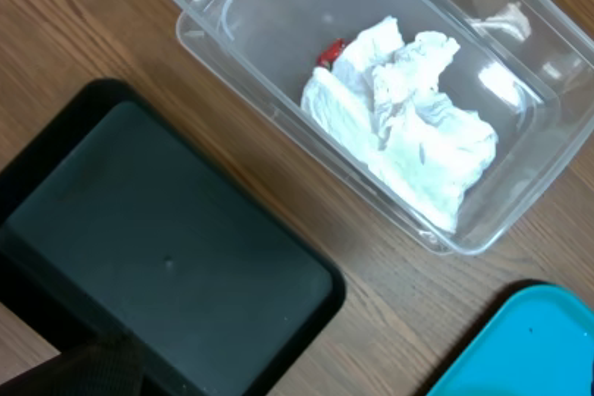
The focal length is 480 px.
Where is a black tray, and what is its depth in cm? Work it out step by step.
Position in the image: (112, 236)
Edge pixels: (19, 156), (277, 377)
Size in the image = sqrt((277 - 19)^2 + (377 - 156)^2) = 340 px
Real size: about 27.7 cm
Distance = focal length * real size / size in the image = 480 * 27.7 / 340 = 39.1 cm
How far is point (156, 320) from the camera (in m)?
0.402
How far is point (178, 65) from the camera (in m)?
0.420
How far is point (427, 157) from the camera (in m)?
0.379
